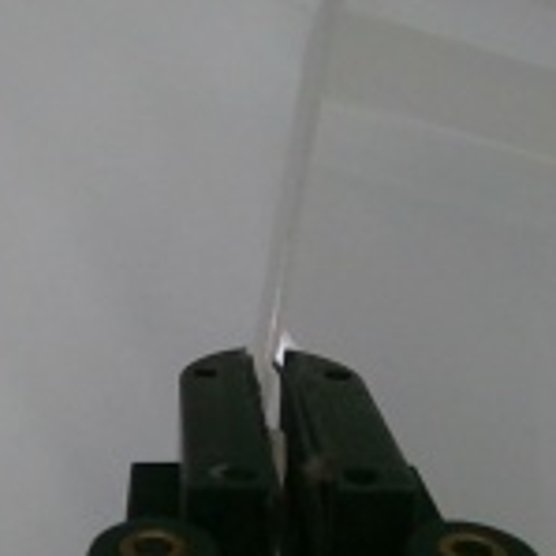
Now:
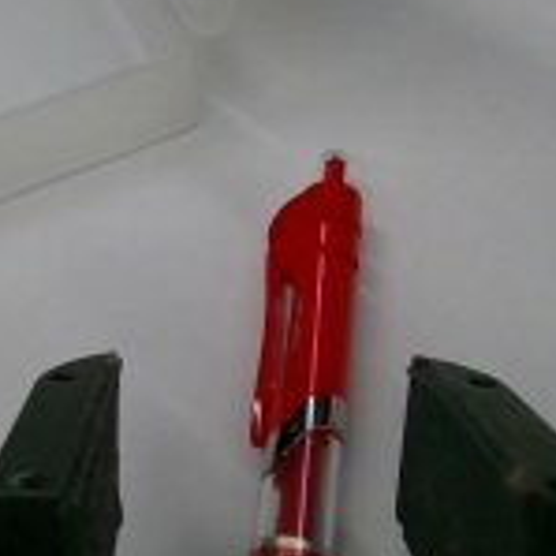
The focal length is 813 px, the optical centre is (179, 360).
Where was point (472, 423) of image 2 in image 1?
on the gripper
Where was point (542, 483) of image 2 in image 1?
on the gripper
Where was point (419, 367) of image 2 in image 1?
on the gripper
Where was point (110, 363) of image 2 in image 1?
on the gripper
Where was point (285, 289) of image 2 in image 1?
out of view
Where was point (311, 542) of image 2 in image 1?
out of view
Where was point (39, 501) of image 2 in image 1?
on the gripper
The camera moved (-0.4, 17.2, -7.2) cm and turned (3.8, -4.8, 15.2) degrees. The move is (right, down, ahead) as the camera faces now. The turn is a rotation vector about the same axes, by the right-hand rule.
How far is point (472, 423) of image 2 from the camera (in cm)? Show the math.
Match in image 1: it moves with the camera, so can't triangulate
Depth by eye: about 8.0 cm
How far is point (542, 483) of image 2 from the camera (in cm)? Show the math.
Match in image 1: it moves with the camera, so can't triangulate
Depth by eye: about 6.9 cm
